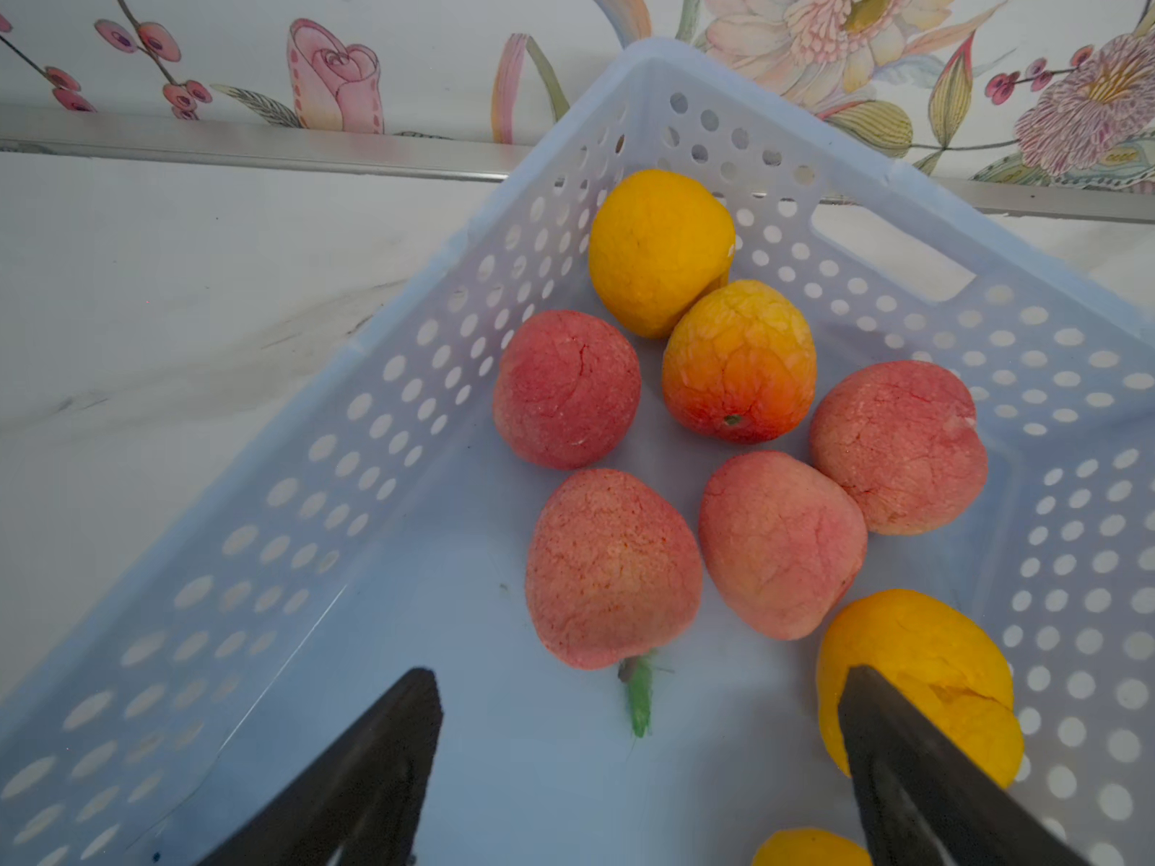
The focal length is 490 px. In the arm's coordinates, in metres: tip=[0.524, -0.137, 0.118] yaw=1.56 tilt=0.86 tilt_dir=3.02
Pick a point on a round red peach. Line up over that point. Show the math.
Round red peach: at (613, 582)
Going straight down, the gripper lands at: (611, 664)
Gap right in the picture ≈ -0.003 m
Gap up in the picture ≈ 0.024 m
Picture right, in the arm's axes = (cos(yaw), sin(yaw)) = (cos(1.56), sin(1.56)) = (0.011, 1.000)
Picture up, in the arm's axes = (-sin(yaw), cos(yaw)) = (-1.000, 0.011)
Move = gap right × picture right + gap up × picture up = -0.003 × (0.011, 1.000) + 0.024 × (-1.000, 0.011) = (-0.024, -0.003) m
Goal = tip + move = (0.524, -0.137) + (-0.024, -0.003) = (0.500, -0.140) m
Distance to move = √((-0.024)² + (-0.003)²) = 0.024 m
Lined up before moving (within 0.02 m)? 0.024 ≥ 0.02, so no
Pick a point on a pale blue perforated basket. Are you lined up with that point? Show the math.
Pale blue perforated basket: at (367, 518)
Going straight down, the gripper lands at: (611, 664)
Gap right in the picture ≈ -0.091 m
Gap up in the picture ≈ 0.047 m
Picture right, in the arm's axes = (cos(yaw), sin(yaw)) = (cos(1.56), sin(1.56)) = (0.011, 1.000)
Picture up, in the arm's axes = (-sin(yaw), cos(yaw)) = (-1.000, 0.011)
Move = gap right × picture right + gap up × picture up = -0.091 × (0.011, 1.000) + 0.047 × (-1.000, 0.011) = (-0.048, -0.090) m
Goal = tip + move = (0.524, -0.137) + (-0.048, -0.090) = (0.476, -0.227) m
Distance to move = √((-0.048)² + (-0.090)²) = 0.102 m
Lined up (within 0.02 m)? 0.102 ≥ 0.02, so no
